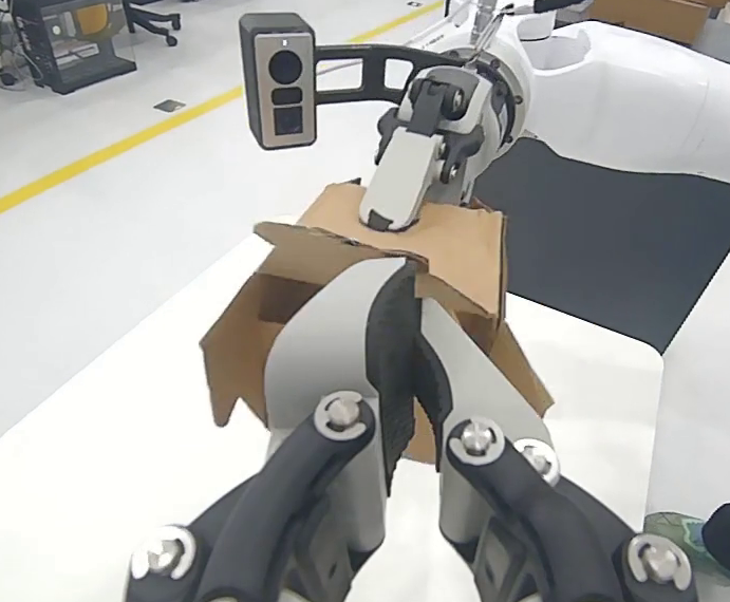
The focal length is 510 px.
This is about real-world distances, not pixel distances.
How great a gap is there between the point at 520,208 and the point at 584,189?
0.159m

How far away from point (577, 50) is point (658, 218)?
0.876 m

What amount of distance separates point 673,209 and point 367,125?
1.816 m

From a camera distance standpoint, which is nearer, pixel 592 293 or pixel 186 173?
pixel 592 293

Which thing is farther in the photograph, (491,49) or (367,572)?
(367,572)

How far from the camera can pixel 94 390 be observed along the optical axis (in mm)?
560

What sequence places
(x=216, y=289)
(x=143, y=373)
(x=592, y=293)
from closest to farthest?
(x=143, y=373) < (x=216, y=289) < (x=592, y=293)

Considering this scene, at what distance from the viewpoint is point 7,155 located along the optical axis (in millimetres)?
2186

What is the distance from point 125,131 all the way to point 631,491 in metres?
2.531

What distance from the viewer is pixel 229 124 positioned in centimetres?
249.6

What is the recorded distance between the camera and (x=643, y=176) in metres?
1.014

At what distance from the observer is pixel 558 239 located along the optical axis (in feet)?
3.924

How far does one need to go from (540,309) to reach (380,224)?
0.518 meters

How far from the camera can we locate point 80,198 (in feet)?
6.504

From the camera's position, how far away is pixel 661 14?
35.31 inches

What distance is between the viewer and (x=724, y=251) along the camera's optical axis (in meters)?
1.021

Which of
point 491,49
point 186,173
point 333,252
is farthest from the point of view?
point 186,173

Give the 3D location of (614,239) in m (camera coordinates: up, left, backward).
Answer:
(0.144, -0.579, -1.127)

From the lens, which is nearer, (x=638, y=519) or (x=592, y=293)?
(x=638, y=519)

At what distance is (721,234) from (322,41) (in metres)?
3.145

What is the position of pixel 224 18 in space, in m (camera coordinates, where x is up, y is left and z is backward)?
(2.059, 1.025, -3.737)

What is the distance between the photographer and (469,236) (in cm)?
20.4

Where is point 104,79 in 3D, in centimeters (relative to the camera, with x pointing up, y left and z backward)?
(119.4, 140.8, -280.3)
